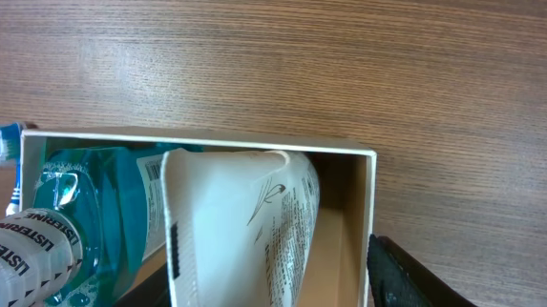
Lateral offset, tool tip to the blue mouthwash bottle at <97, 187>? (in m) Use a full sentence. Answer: Compared with the fingertips, the blue mouthwash bottle at <97, 187> sits off to the side by 0.086 m left.
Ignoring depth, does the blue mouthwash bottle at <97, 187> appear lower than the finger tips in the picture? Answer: No.
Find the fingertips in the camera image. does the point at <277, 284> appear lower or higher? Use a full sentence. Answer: In the camera image, the point at <277, 284> appears lower than the fingertips.
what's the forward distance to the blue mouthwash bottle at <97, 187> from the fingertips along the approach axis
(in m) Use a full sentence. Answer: The remaining forward travel before the fingers are even with the blue mouthwash bottle at <97, 187> is 0.037 m.
